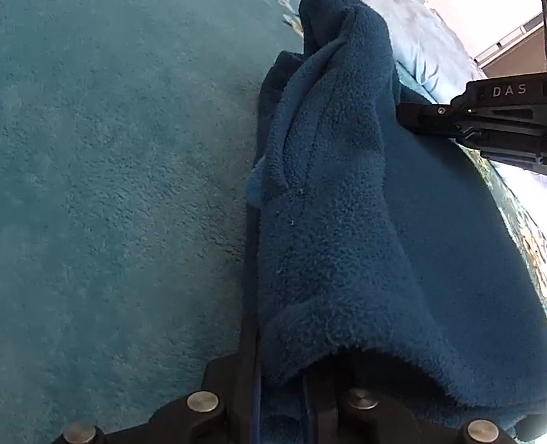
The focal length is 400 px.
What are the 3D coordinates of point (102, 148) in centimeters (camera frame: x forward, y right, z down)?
(15.9, -7.4, -3.2)

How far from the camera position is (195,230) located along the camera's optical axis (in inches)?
6.84

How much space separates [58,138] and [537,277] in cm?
75.1

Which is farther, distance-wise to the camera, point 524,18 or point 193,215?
point 524,18

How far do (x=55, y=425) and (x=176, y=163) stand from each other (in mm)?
128

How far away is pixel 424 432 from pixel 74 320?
11.1 centimetres

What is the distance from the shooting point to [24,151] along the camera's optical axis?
13.2cm

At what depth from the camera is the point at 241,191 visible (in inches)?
8.11

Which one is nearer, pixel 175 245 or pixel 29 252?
pixel 29 252

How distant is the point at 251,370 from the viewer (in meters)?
0.089

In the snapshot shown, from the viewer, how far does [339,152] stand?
14.7 cm

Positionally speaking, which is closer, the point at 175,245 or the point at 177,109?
the point at 175,245

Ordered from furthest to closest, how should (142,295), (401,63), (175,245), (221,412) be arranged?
1. (401,63)
2. (175,245)
3. (142,295)
4. (221,412)

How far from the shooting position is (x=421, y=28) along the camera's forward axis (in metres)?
0.619

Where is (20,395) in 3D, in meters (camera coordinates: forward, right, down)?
(0.094, -0.078, 0.053)

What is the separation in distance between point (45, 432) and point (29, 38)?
17.6cm

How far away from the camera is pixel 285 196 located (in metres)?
0.141

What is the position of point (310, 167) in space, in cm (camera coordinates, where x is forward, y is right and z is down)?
(14.5, 1.4, -2.0)

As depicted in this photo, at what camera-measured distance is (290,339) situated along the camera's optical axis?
0.094 metres

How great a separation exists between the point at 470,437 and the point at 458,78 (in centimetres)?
71.0

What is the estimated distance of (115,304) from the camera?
0.132m

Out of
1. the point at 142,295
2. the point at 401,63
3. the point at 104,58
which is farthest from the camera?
the point at 401,63
